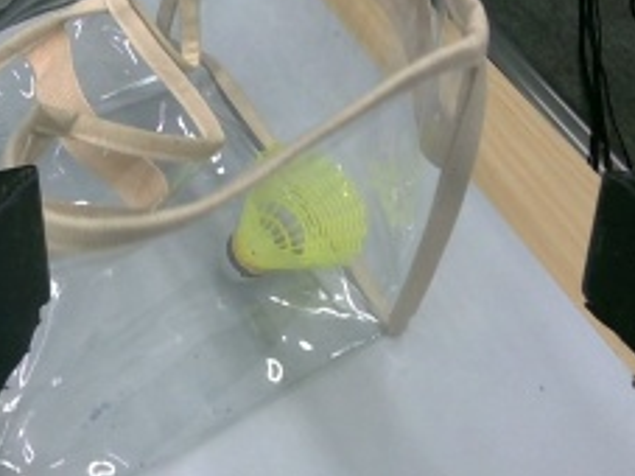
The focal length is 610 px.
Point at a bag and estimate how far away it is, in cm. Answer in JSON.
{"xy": [227, 68], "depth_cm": 41.5}
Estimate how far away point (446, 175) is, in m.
0.208
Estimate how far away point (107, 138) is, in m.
0.235
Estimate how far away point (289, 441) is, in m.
0.297
